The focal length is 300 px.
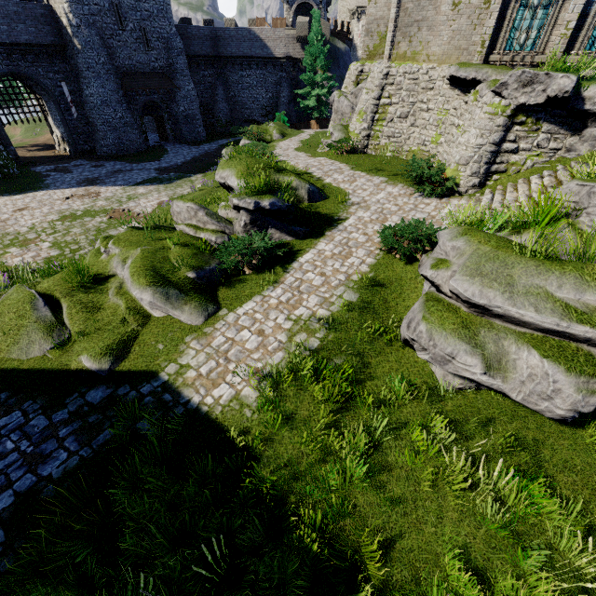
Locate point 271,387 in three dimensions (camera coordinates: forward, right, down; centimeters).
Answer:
(611, -54, 184)

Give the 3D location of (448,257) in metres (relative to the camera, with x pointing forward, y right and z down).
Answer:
(6.41, 3.24, -0.87)

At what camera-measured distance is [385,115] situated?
17.5m

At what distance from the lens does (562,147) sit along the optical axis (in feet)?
36.7

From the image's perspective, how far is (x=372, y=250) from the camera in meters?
9.70

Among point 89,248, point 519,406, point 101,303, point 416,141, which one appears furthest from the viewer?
point 416,141

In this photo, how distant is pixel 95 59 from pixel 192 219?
90.2 feet

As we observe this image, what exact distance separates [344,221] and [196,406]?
325 inches

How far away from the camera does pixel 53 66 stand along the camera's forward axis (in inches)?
1054

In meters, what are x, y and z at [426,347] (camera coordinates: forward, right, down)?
(5.62, 2.43, 0.94)

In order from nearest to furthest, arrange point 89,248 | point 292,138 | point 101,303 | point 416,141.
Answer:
point 101,303 → point 89,248 → point 416,141 → point 292,138

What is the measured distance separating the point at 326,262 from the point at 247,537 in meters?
7.00

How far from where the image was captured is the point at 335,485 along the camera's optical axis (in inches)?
181

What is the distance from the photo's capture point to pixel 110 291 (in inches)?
323

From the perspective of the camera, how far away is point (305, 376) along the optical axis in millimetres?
6094

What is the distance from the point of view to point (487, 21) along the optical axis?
1355 cm

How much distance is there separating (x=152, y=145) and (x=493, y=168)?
34105 mm

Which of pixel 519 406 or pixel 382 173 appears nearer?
pixel 519 406

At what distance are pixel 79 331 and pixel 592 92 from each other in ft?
57.0

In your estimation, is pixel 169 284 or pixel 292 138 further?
pixel 292 138

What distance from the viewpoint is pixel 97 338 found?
277 inches

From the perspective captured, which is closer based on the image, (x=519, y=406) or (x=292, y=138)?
(x=519, y=406)

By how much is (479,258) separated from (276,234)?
6.33 meters
